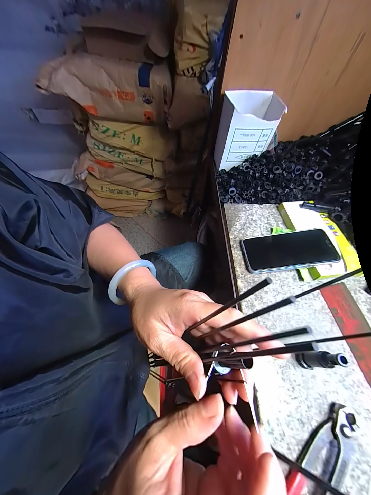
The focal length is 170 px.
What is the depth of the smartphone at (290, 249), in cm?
32.2
